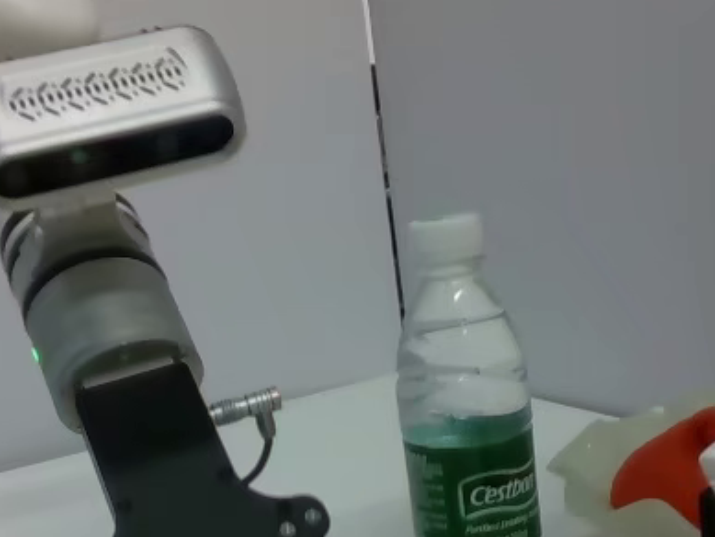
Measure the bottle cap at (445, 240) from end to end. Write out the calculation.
Physical size ≈ 3.0 cm
Opposite edges: (414, 246), (483, 234)
Apparent size = √((483 - 414)² + (246 - 234)²) = 70 px
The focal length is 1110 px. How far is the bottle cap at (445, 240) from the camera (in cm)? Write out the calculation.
Depth = focal length × physical size / apparent size = 1110 × 3.0 / 70 = 47.6 cm
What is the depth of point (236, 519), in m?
0.360
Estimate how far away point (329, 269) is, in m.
0.985
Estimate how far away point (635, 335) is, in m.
0.764
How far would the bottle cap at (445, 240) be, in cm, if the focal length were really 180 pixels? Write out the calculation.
Depth = focal length × physical size / apparent size = 180 × 3.0 / 70 = 7.7 cm
